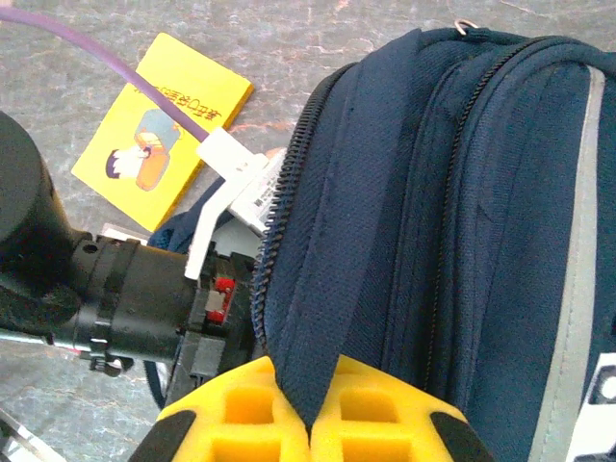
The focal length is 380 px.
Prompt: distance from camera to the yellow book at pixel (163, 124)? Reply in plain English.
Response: Estimated at 0.453 metres.

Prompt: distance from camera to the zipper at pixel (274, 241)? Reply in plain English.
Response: It's about 0.075 metres away.

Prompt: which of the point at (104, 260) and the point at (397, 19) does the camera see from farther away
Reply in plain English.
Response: The point at (397, 19) sits farther back.

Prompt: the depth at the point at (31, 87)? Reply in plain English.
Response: It's roughly 0.538 metres from the lens.

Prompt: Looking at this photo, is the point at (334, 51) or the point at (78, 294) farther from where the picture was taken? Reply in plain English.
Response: The farther one is the point at (334, 51).

